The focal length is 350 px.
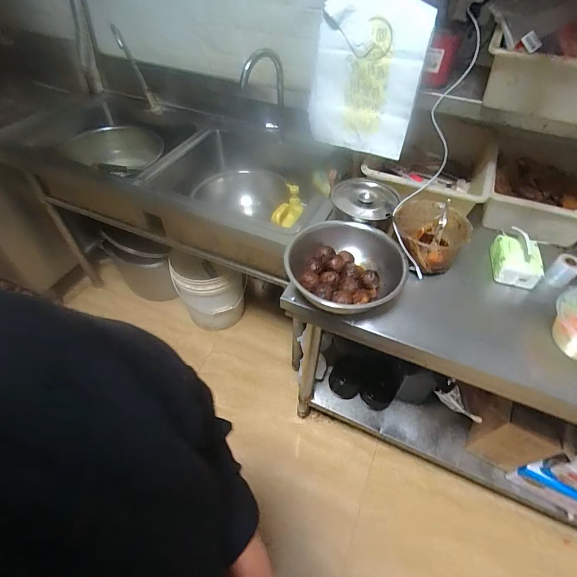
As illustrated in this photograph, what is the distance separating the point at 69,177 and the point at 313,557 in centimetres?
148.6

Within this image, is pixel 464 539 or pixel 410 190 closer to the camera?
pixel 410 190

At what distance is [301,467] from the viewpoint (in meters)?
1.31

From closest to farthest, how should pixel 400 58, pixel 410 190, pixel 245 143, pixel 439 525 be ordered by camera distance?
pixel 400 58
pixel 410 190
pixel 439 525
pixel 245 143

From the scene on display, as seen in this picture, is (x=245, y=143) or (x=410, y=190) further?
(x=245, y=143)

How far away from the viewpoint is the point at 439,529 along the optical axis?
1195 mm

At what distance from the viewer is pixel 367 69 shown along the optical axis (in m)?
0.80

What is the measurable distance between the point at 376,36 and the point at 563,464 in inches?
46.57

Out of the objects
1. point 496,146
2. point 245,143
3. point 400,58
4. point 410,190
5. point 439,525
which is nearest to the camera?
point 400,58

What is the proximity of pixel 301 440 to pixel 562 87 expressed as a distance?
4.260ft

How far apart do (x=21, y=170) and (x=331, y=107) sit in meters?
1.10

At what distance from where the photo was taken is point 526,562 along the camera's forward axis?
3.707 ft

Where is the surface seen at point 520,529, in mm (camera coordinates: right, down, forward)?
(790, 821, 1175)

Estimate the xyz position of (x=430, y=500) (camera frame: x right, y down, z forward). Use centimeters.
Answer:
(51.4, 76.7, 124.9)

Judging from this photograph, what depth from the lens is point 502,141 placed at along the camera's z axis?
1052 mm

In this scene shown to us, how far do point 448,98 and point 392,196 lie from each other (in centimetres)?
24.7

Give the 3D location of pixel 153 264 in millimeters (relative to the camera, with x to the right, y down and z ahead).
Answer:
(-611, -109, 1606)

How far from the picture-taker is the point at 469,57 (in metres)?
0.86

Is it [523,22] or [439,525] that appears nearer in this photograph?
[523,22]

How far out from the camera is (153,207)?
1.14 meters

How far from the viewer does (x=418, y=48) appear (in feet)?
2.41

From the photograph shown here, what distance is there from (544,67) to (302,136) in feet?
2.50

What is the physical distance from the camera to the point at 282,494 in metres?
1.24
